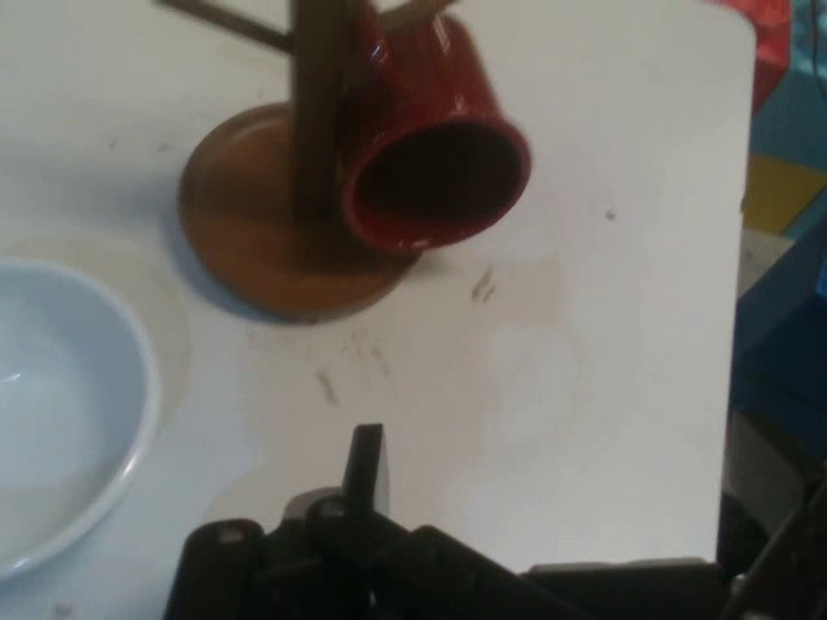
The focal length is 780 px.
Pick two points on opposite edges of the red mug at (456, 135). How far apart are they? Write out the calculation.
Real span ≈ 9.3 cm
Edge pixels: (339, 120), (527, 145)
Span in pixels = √((527 − 339)² + (145 − 120)²) = 190 px
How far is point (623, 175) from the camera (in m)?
0.522
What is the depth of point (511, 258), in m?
0.480
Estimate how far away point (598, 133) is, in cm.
53.6
